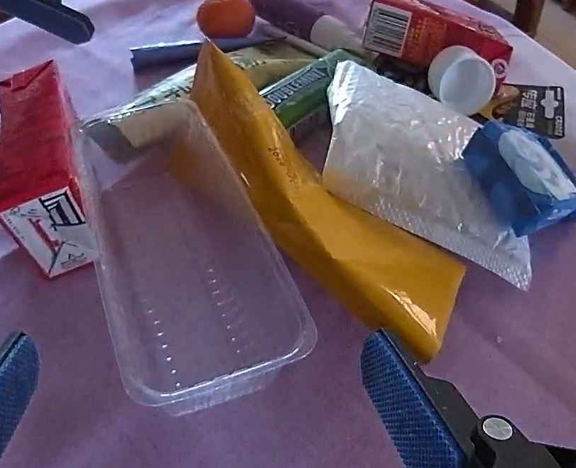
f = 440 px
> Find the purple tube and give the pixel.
(285, 11)
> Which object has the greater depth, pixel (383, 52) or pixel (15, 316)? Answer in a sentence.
Of pixel (383, 52) and pixel (15, 316), the one sitting further away is pixel (383, 52).
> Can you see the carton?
Yes.
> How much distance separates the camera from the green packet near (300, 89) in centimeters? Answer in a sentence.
Along the camera's viewing axis, the green packet near (300, 89) is 21.2 cm out.
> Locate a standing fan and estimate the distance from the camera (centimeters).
I can't answer that: there isn't a standing fan in the photo.
